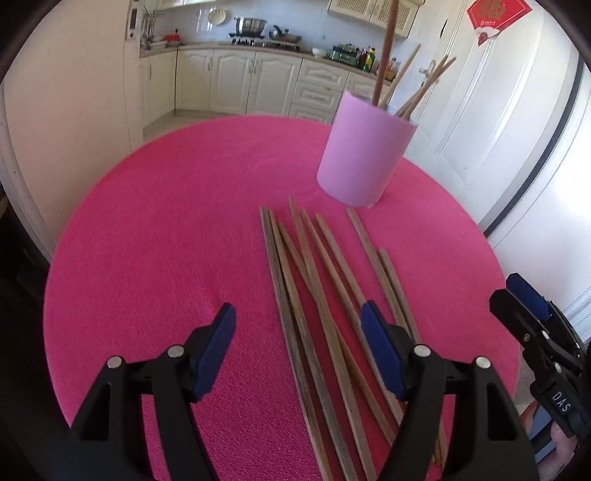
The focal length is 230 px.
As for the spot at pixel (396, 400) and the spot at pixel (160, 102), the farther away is the spot at pixel (160, 102).
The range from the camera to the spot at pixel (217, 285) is 14.9 centimetres.
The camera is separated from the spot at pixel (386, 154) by 19.1 centimetres.
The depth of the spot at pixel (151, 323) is 12.0 centimetres.
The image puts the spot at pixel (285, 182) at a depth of 24.0 centimetres.
